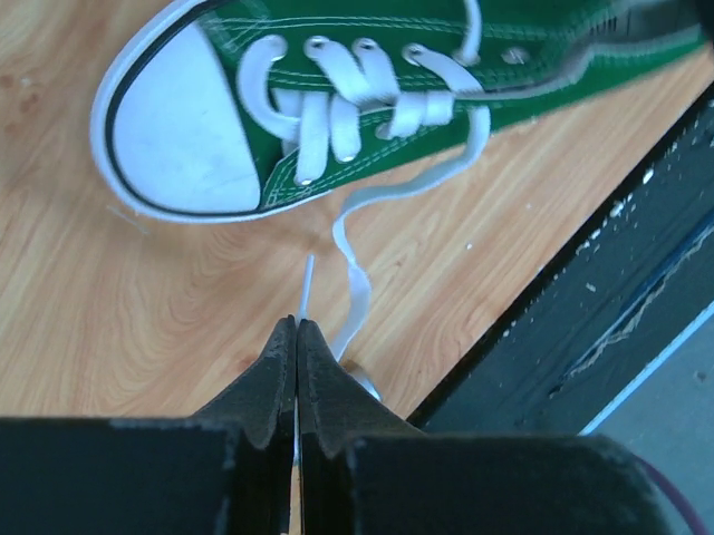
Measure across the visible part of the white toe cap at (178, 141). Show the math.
Actual size ≈ 6.3 cm
Opposite edges: (155, 55), (199, 214)
Apparent size = √((199 − 155)² + (214 − 55)²) = 165 px
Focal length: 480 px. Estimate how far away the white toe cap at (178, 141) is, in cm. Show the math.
Depth = focal length × actual size ÷ apparent size = 480 × 6.3 ÷ 165 = 18.3 cm
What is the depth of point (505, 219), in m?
0.266
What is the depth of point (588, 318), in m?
0.308
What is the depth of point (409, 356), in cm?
29.5
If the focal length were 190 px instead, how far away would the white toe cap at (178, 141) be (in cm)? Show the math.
Depth = focal length × actual size ÷ apparent size = 190 × 6.3 ÷ 165 = 7.3 cm
